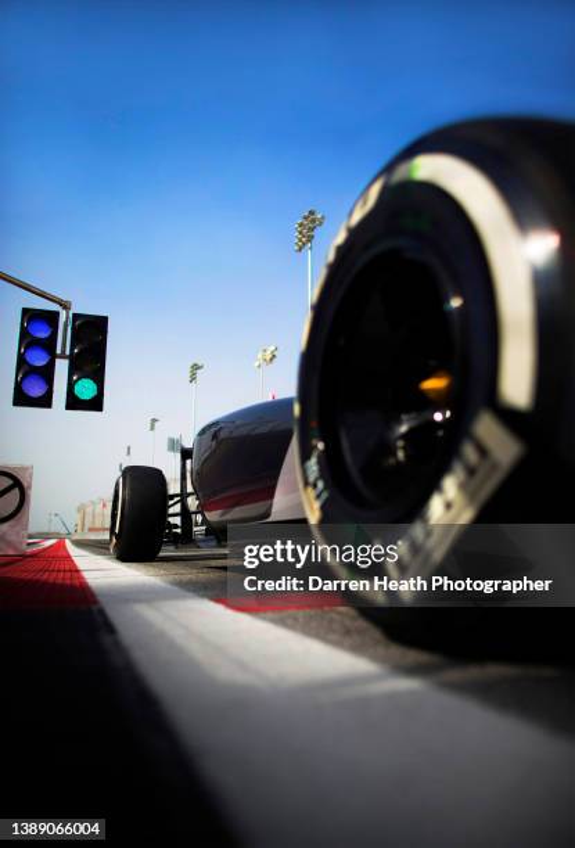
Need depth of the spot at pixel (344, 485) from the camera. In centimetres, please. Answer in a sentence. The spot at pixel (344, 485) is at a depth of 263.4 cm.
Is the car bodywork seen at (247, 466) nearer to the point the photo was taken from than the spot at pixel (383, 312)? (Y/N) N.
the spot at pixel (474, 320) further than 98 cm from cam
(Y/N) Y.
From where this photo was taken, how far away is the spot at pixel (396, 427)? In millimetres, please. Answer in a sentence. From where the picture was taken, the spot at pixel (396, 427) is about 2742 mm away.
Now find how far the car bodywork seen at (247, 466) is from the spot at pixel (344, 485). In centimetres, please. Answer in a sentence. Between the spot at pixel (344, 485) and the car bodywork seen at (247, 466), the distance is 170.8 cm.
